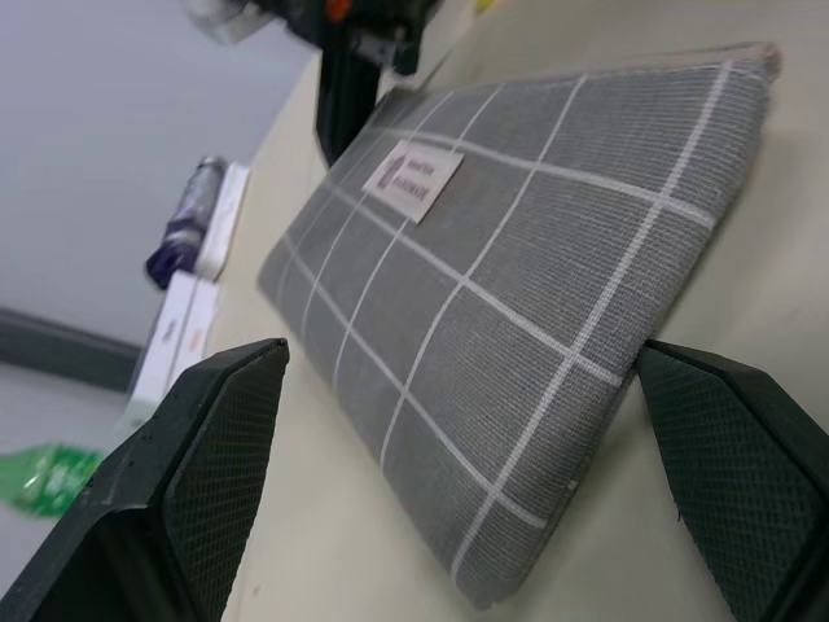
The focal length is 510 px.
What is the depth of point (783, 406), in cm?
6.9
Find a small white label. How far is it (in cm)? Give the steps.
Location: (412, 182)
Endpoints: (390, 206), (431, 147)
Span in the image = sqrt((431 - 390)**2 + (206 - 147)**2) = 72 px
Actual span ~ 2.4 cm
Distance from the camera = focal length * actual span / span in the image = 510 * 2.4 / 72 = 17.0 cm
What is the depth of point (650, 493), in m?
0.09
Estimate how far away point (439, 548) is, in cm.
11.3
